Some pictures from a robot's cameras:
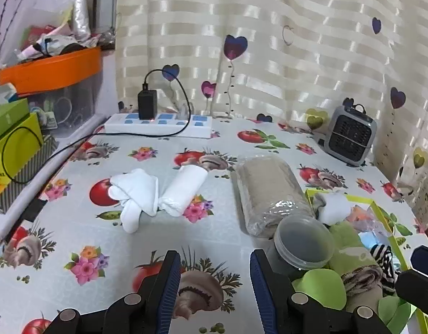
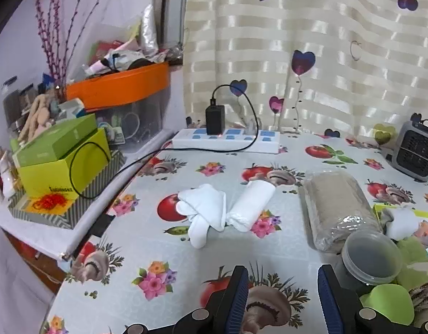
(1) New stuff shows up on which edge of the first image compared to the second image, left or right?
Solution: right
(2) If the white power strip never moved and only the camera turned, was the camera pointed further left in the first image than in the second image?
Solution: no
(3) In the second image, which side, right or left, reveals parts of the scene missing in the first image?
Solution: left
